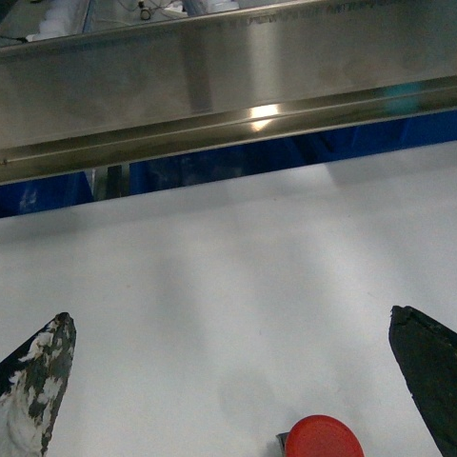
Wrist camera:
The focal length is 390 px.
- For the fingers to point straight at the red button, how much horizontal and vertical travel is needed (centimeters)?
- 4.9 cm right, 11.0 cm down.
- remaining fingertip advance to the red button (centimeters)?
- 3.7 cm.
